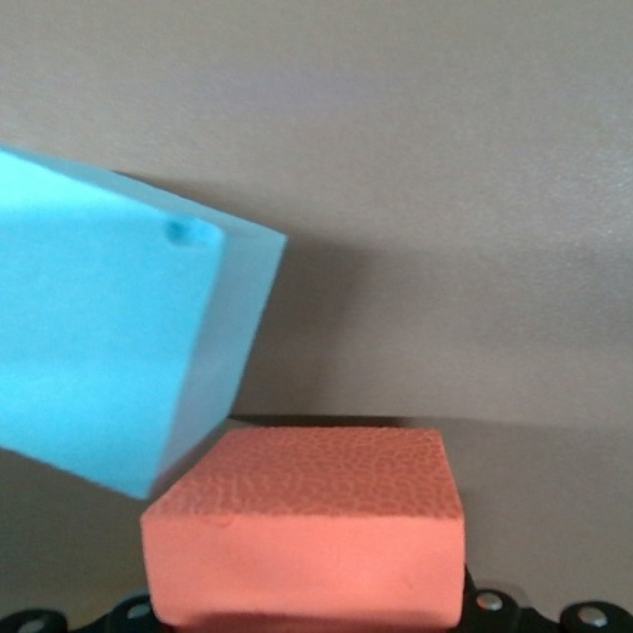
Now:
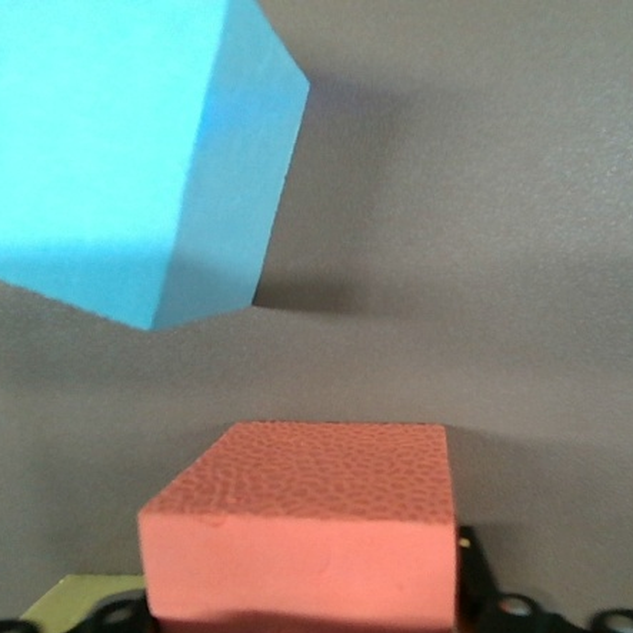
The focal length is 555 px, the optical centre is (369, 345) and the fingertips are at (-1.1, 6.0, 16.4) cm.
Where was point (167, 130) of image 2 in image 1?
[167, 352]
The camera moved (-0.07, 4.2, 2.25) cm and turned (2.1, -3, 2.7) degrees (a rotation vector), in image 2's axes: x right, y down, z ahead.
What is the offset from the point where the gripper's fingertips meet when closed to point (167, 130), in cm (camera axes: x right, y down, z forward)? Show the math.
In image 1: (167, 352)
Lens distortion: small
With the camera's turn undone = (167, 352) rotated by (-2.1, 3, -2.7) degrees = (200, 381)
Parallax in y = 381 - 130 = 251 px
Pixels from centre = 381 - 345 = 36 px
Depth = (focal length · move down - pixels from centre · move ahead) / parallax = (555 · 4.2 - 36 · 2.25) / 251 = (2331 - 81) / 251 = 2250 / 251 = 9.0 cm
Right of the camera = (x - centre x) · depth / focal length = (167 - 369) · 9.0 / 555 = -3.3 cm
Down from the camera = (y - centre y) · depth / focal length = (130 - 345) · 9.0 / 555 = -3.5 cm
From the fingertips = (right, down, depth) - fingertips = (-3.3, -3.5, 9.0) - (-1.1, 6.0, 16.4) = (-2.2, -9.5, -7.4) cm
Between the fingers? no
